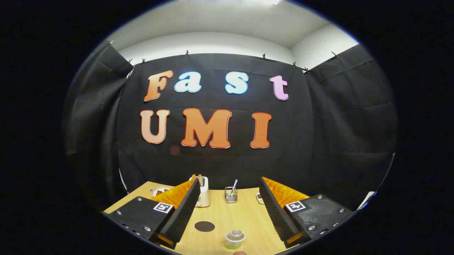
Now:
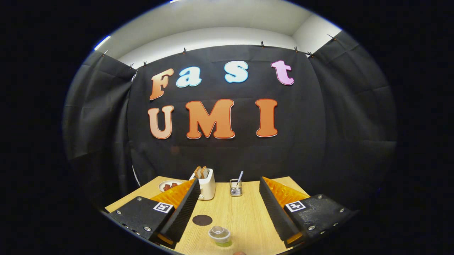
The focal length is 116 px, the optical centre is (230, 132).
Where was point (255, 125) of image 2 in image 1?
[249, 136]
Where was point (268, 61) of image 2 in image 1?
[268, 75]
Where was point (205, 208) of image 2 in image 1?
[204, 214]
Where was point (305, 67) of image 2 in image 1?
[300, 83]
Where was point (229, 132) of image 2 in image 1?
[225, 143]
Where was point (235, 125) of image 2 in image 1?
[231, 136]
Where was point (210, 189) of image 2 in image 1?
[206, 196]
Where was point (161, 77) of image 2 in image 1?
[159, 78]
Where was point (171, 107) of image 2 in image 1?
[167, 111]
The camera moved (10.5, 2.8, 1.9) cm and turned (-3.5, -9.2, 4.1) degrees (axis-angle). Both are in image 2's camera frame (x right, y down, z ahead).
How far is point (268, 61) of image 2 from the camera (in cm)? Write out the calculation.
Match in image 1: (268, 75)
Lens distortion: too large to triangulate
Depth by eye ≈ 78.3 cm
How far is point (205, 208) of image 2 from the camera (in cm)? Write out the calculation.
Match in image 1: (204, 214)
Lens distortion: too large to triangulate
Depth by eye ≈ 49.7 cm
